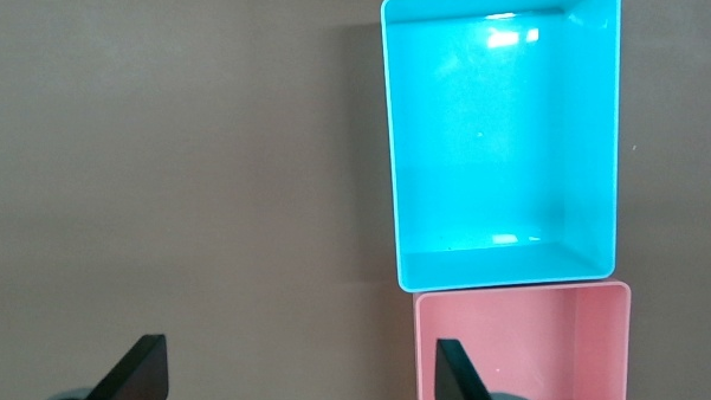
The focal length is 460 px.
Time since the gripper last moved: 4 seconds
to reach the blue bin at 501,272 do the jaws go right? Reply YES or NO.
YES
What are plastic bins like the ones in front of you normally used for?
Storing and sorting small items.
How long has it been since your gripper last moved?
It has been 4 seconds since my gripper last moved.
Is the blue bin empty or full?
The blue bin is empty.
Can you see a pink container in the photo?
Yes, there is a pink container in view.
